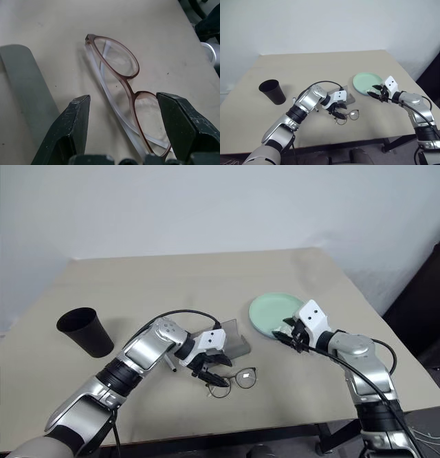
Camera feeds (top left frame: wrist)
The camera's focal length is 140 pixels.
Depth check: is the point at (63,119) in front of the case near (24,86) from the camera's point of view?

Yes.

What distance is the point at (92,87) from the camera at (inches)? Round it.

About 5 in.

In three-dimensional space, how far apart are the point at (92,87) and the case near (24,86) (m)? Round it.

About 0.06 m.

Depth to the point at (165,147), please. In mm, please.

About 118 mm.

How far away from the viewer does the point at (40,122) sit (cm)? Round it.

About 10 cm.

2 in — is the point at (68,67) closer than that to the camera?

No.

